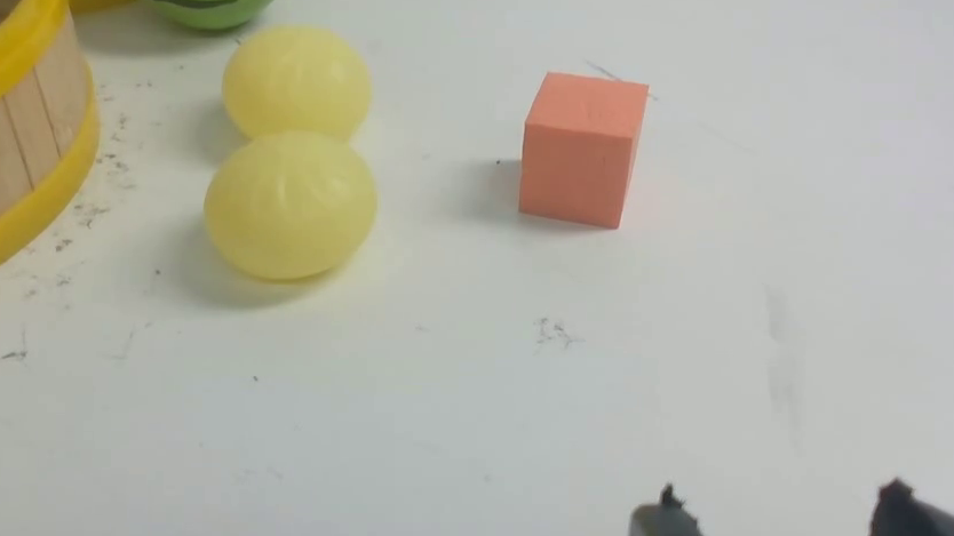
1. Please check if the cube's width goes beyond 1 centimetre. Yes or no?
yes
